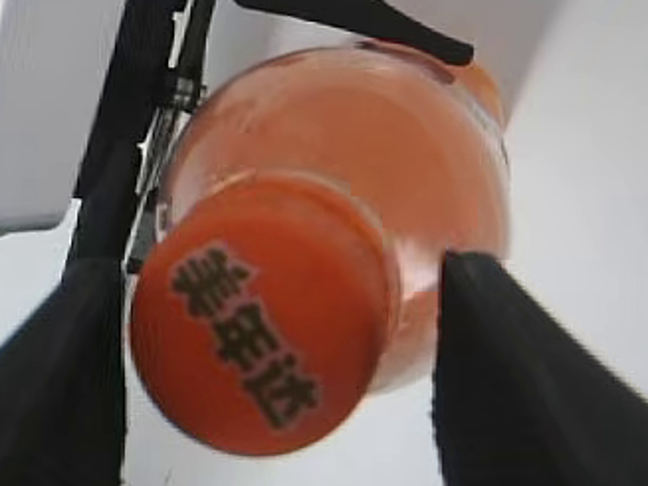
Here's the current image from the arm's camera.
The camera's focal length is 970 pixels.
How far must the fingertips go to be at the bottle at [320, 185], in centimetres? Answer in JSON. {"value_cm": 1.9}
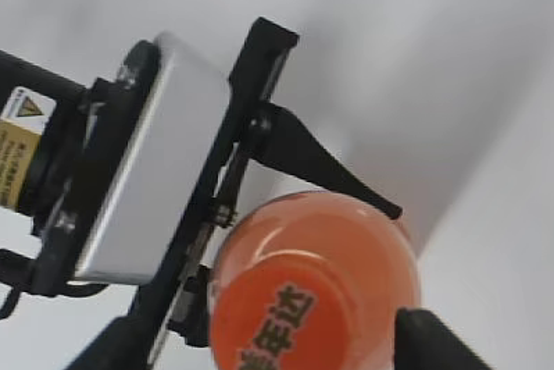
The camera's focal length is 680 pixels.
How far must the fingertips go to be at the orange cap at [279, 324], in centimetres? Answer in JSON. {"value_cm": 1.4}
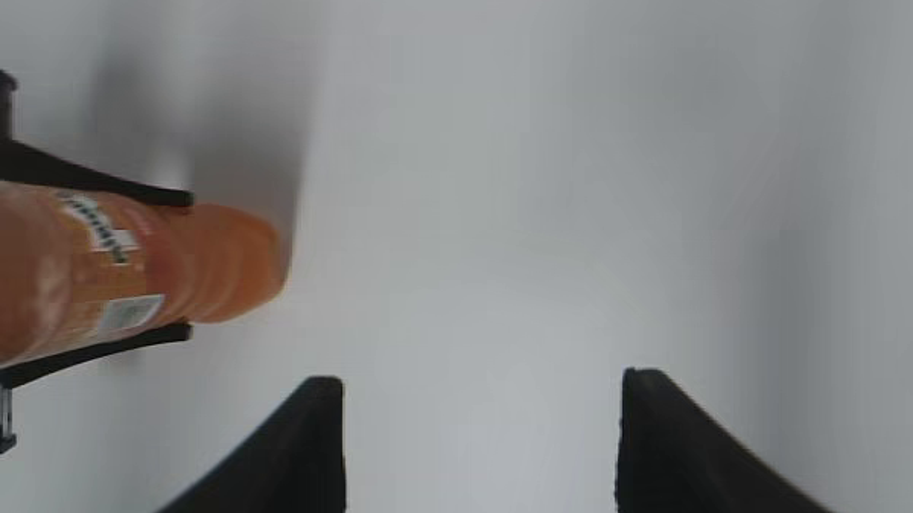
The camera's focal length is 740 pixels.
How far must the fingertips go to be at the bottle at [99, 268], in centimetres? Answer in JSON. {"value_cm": 18.5}
